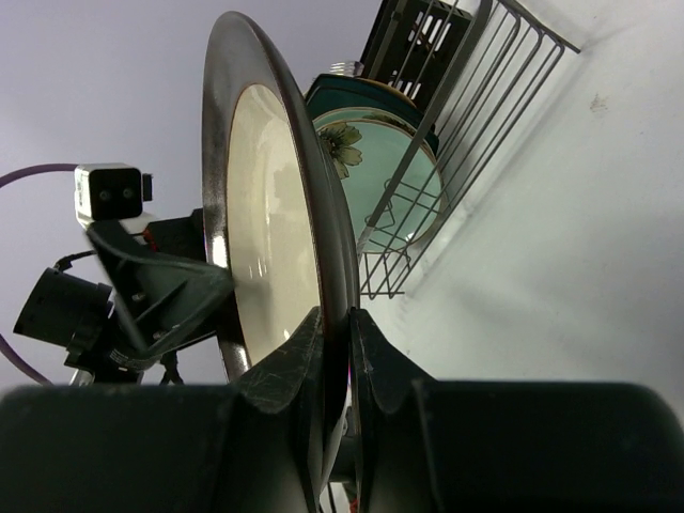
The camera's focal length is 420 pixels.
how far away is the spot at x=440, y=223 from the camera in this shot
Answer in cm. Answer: approx. 53.8 centimetres
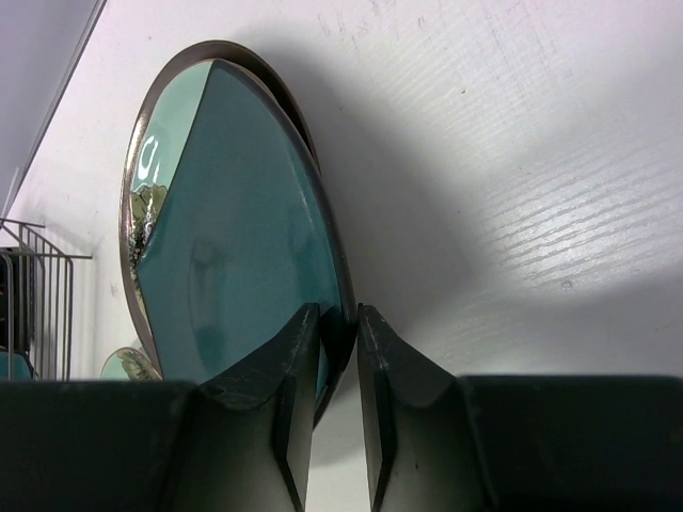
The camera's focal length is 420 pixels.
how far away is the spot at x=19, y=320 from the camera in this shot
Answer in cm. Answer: approx. 59.9 centimetres
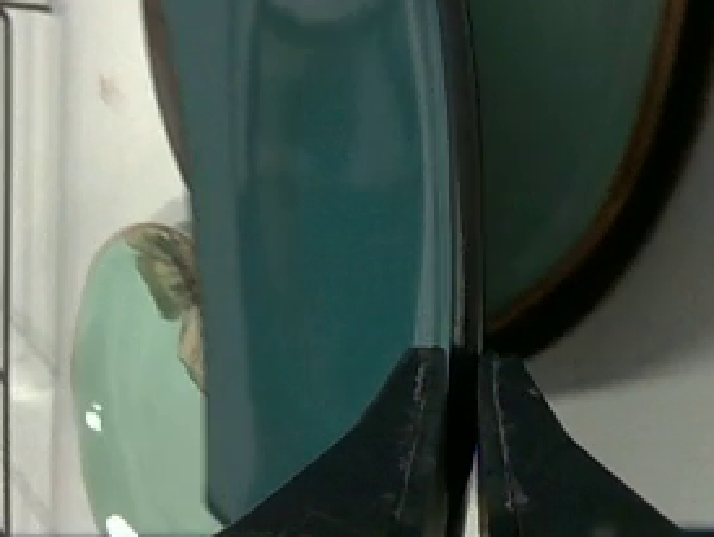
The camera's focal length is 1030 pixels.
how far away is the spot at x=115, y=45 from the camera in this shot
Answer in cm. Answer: approx. 42.9 centimetres
